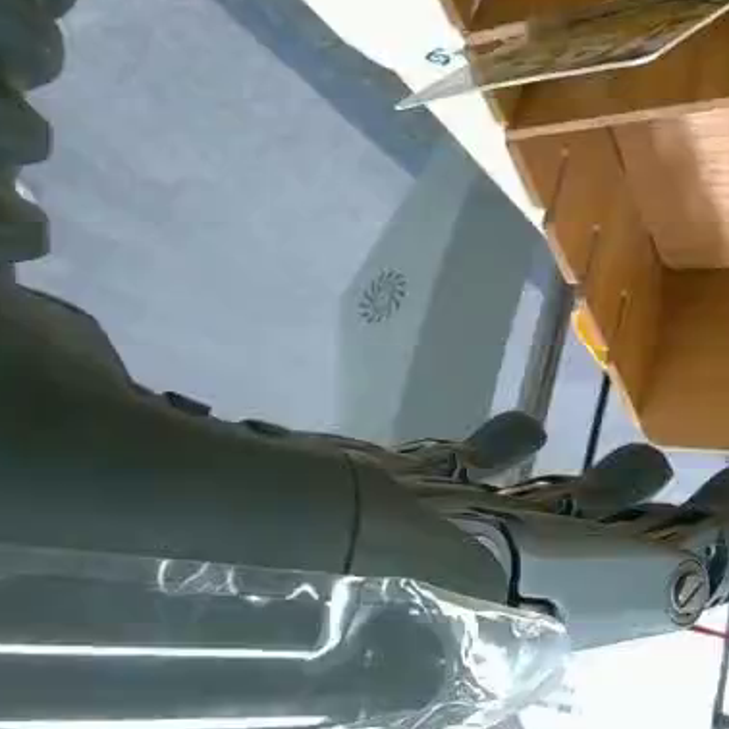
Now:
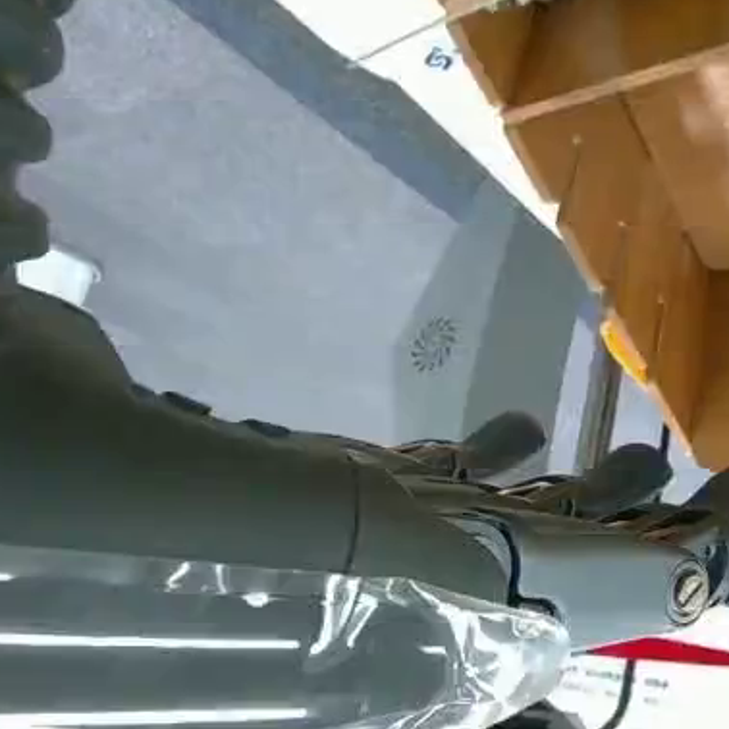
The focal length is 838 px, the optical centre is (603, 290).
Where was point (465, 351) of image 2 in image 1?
[415, 307]
